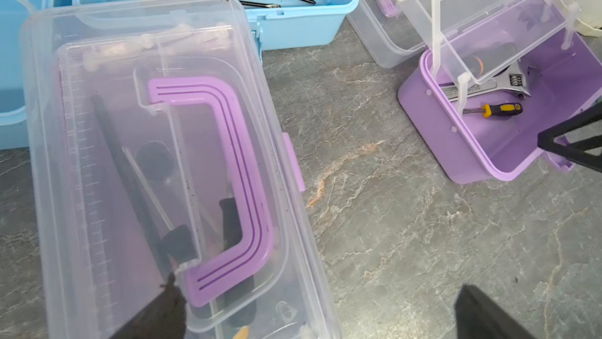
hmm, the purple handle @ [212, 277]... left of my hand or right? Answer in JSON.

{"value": "left"}

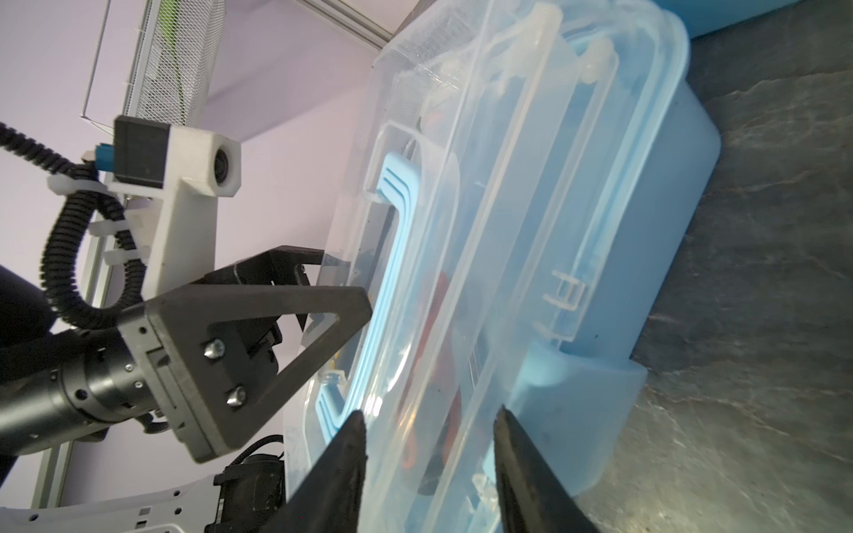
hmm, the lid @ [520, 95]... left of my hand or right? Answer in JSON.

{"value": "right"}

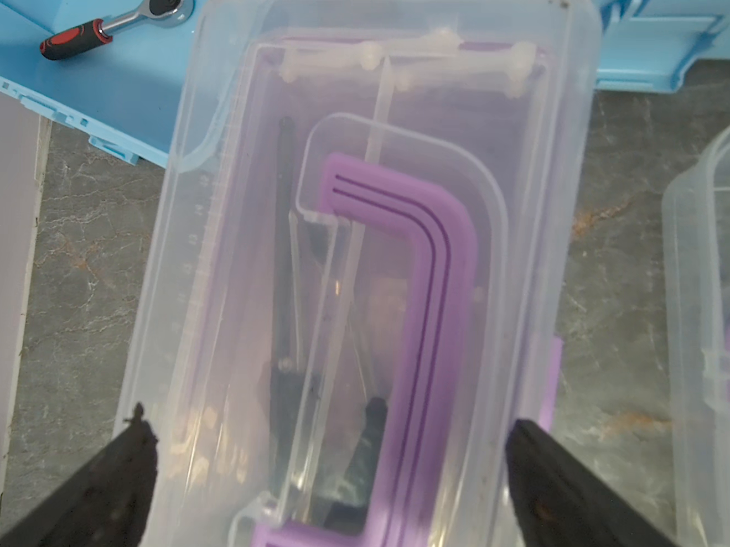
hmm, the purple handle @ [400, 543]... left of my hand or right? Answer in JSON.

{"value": "right"}

